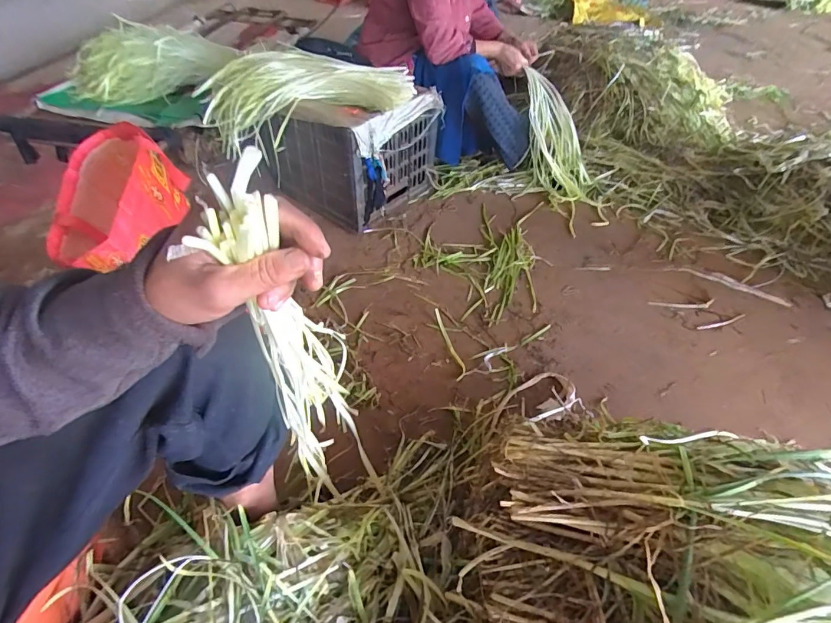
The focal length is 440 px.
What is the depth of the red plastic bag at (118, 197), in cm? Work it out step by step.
Edge pixels: (115, 124), (115, 268)
Physical size ~ 24.0 cm
Size in the image = 268 - 124 = 144 px
Depth = focal length * physical size / size in the image = 440 * 24.0 / 144 = 73.3 cm
